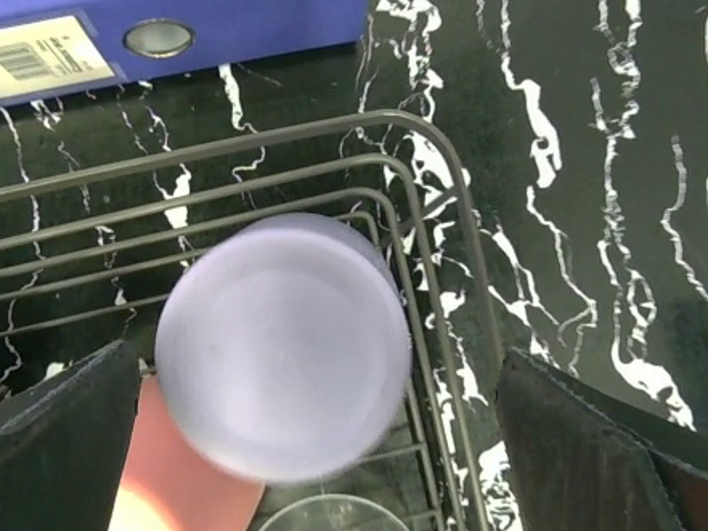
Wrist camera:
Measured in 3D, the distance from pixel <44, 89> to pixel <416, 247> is 18.4cm.
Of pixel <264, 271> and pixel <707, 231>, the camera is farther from pixel <707, 231>.
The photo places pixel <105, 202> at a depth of 29.4cm.
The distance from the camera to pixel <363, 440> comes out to 14.7cm.
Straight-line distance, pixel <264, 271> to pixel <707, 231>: 25.6cm.
